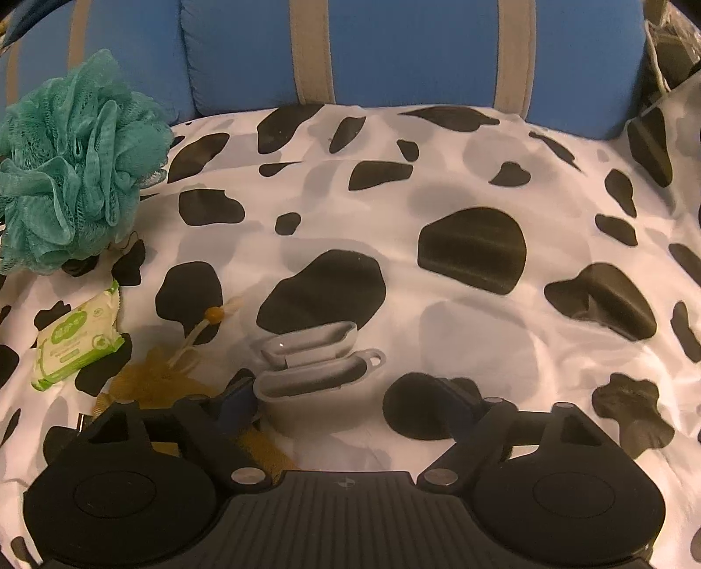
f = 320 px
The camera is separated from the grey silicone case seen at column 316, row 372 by 15.4 cm.
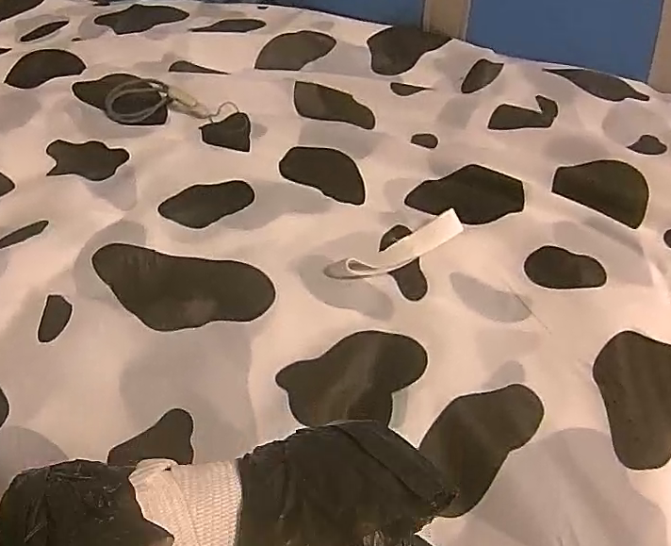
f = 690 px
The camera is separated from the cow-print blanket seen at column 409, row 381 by 33.5 cm.
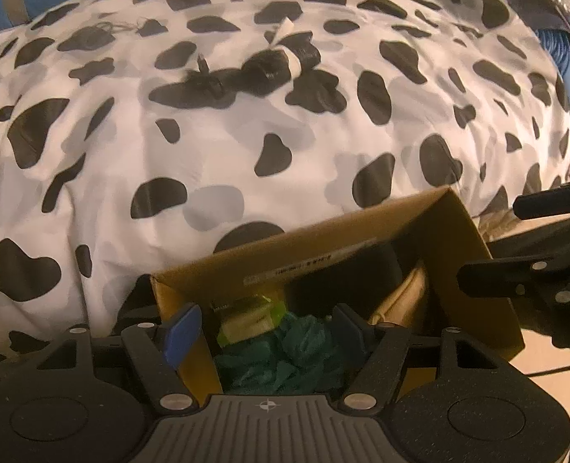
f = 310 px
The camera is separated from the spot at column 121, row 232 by 22.2 cm.
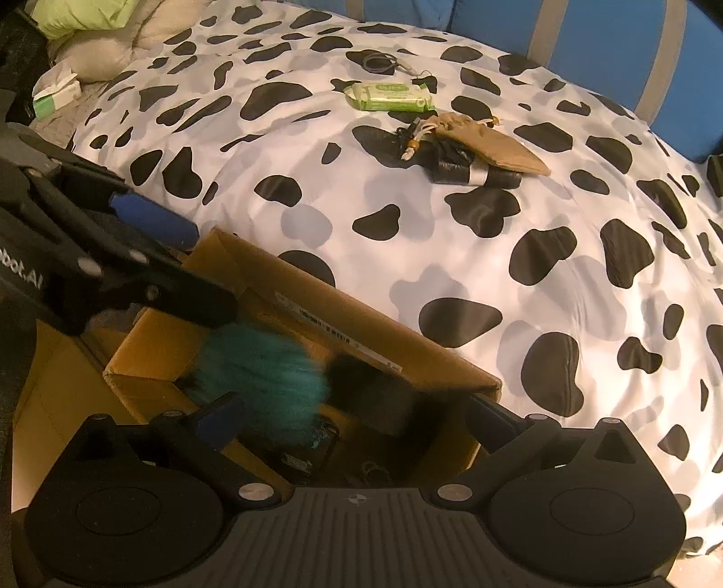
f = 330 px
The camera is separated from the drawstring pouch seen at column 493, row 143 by 27.2 cm.
